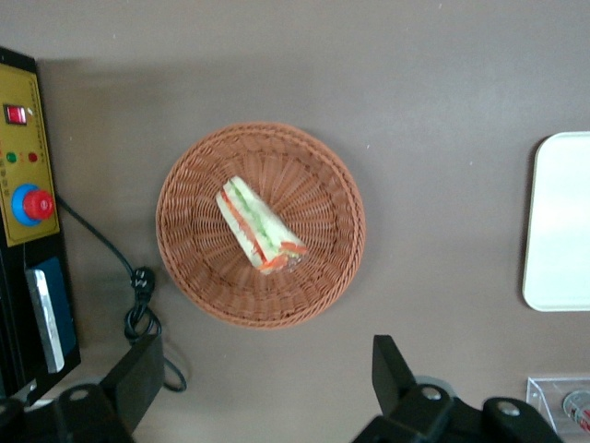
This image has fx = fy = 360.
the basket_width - 289 millimeters.
